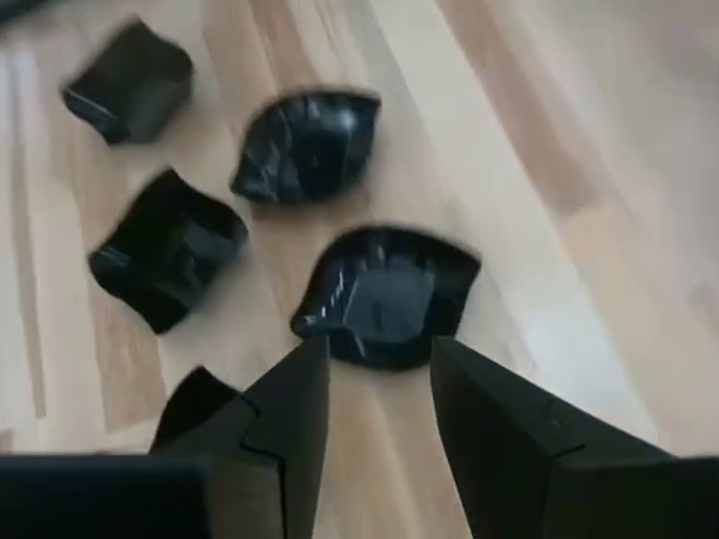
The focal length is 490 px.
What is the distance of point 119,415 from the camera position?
321 mm

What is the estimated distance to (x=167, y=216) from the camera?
11.96 inches

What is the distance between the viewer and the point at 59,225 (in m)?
0.387

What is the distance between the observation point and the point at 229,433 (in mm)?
62

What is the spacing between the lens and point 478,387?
8.0 cm

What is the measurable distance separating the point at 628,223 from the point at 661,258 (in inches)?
1.05

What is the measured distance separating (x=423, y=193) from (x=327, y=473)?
0.187 meters

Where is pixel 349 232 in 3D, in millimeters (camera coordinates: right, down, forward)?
(-6, -22, 291)

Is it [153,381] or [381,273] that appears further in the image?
[153,381]

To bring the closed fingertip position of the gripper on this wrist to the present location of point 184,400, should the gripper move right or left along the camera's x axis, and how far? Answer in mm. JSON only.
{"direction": "left", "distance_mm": 107}

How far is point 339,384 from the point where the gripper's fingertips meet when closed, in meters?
0.199

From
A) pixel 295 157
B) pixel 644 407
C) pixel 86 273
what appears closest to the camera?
pixel 644 407

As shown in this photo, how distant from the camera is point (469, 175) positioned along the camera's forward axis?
0.327 metres

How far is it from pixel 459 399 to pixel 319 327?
198 millimetres

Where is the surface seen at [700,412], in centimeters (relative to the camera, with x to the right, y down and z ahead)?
(17.7, 7.5, 26.1)

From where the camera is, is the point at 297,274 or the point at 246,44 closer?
the point at 297,274

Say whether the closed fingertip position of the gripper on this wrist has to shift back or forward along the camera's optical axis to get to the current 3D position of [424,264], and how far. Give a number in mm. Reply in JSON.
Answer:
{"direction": "forward", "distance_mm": 169}

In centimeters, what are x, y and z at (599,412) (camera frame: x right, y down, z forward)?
(13.0, 7.8, 26.9)

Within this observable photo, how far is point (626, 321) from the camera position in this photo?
281mm

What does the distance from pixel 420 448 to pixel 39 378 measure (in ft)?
0.910

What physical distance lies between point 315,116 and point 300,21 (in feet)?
0.450

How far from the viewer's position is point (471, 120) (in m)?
0.341

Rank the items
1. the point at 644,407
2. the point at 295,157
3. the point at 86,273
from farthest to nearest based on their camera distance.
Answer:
the point at 86,273, the point at 295,157, the point at 644,407

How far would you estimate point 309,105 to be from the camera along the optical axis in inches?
12.38

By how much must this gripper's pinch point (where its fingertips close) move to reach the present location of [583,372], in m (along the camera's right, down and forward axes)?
(0.120, 0.039, 0.168)

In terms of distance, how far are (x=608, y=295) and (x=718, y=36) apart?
0.191m
